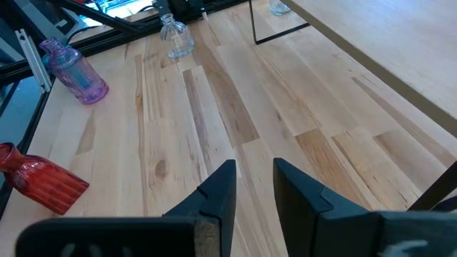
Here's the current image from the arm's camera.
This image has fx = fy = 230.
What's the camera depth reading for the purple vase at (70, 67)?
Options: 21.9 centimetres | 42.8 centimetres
42.8 centimetres
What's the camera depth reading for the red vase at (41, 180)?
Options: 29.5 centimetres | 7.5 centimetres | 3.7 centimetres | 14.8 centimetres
29.5 centimetres
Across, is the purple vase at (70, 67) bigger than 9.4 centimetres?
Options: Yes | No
No
